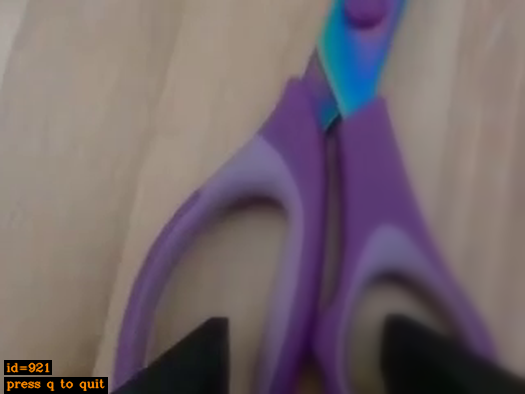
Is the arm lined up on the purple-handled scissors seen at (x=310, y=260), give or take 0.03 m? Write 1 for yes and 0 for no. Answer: 1
